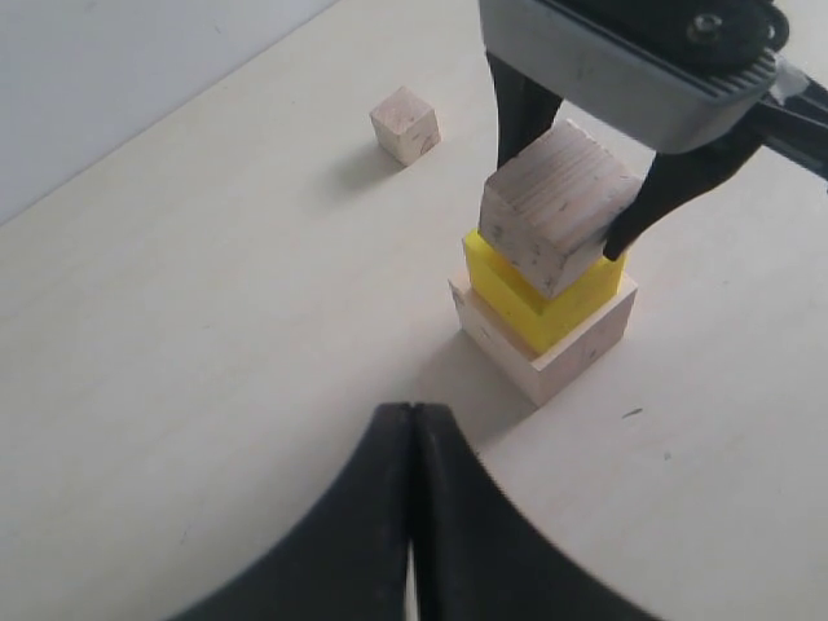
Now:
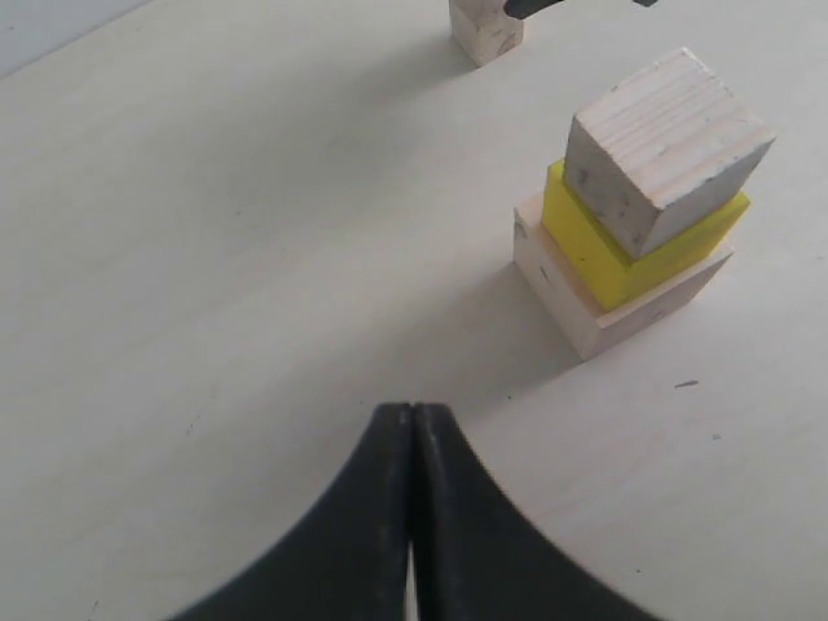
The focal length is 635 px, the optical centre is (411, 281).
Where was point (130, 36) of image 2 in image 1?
[92, 184]
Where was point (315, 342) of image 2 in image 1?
[291, 432]
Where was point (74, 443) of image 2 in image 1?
[69, 569]
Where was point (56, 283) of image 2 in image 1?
[39, 418]
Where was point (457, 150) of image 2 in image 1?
[397, 239]
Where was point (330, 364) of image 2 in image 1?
[307, 450]
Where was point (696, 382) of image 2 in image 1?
[640, 410]
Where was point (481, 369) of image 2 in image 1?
hidden
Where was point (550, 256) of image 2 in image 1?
[485, 315]
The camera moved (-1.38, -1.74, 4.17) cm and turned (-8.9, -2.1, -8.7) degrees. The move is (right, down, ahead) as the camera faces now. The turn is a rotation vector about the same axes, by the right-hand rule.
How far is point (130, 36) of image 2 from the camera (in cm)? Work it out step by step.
In image 1: (92, 184)
Lens distortion: small
With the camera's turn undone = (92, 184) rotated by (8.9, 2.1, 8.7) degrees = (134, 35)
Disparity in x = 134 - 130 = 4 px, too small to triangulate
Depth by eye ≈ 54.3 cm
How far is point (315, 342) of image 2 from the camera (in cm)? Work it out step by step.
In image 1: (291, 432)
Lens distortion: small
With the camera's turn undone = (291, 432) rotated by (8.9, 2.1, 8.7) degrees = (304, 313)
Disparity in y = 313 - 342 = -29 px
Pixels from centre = 313 - 281 = 32 px
Depth = (focal length * move down - pixels from centre * move ahead) / disparity = (635 * (-1.74) - 32 * 4.17) / (-29) = (-1104.9 - 133.44) / (-29) = -1238.34 / (-29) = 42.7 cm
